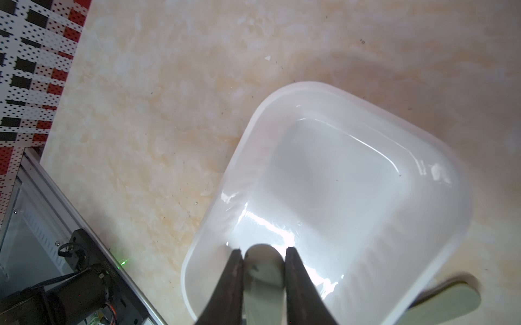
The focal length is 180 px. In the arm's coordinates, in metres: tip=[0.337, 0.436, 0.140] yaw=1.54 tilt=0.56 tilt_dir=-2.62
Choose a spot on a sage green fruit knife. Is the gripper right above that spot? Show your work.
Sage green fruit knife: pixel (263, 271)
Going straight down, the gripper lands at: (261, 264)
Gap right in the image ≈ 0.004 m
Gap up in the image ≈ 0.003 m
Image right, in the arm's axes = (cos(yaw), sin(yaw)) = (cos(1.54), sin(1.54)) = (0.031, 1.000)
Image up, in the arm's axes = (-sin(yaw), cos(yaw)) = (-1.000, 0.031)
Move = gap right * image right + gap up * image up = 0.004 * (0.031, 1.000) + 0.003 * (-1.000, 0.031) = (-0.003, 0.004) m
New position = tip + move = (0.337, 0.436) + (-0.003, 0.004) = (0.334, 0.440) m
Distance to move = sqrt((-0.003)^2 + 0.004^2) = 0.005 m
Lined up (within 0.02 m)? 0.005 < 0.02, so yes
